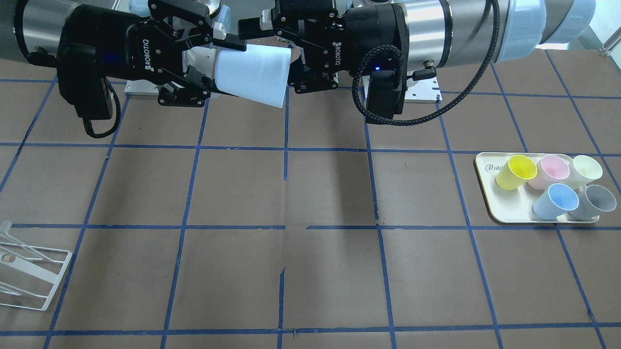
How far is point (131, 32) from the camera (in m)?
0.374
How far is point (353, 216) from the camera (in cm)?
87.4
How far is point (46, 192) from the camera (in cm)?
86.7
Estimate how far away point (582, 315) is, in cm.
77.7
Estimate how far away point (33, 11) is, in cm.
34.5
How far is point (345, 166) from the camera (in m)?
0.948
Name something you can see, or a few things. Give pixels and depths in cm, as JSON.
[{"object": "grey plastic cup", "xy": [594, 200], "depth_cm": 88.0}, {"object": "beige serving tray", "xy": [517, 204], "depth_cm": 90.9}, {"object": "pink plastic cup", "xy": [551, 169], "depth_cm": 91.8}, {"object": "blue cup on tray", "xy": [559, 199], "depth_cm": 87.2}, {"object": "white wire cup rack", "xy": [29, 279], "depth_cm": 75.2}, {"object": "yellow plastic cup", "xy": [518, 169], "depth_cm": 91.9}]
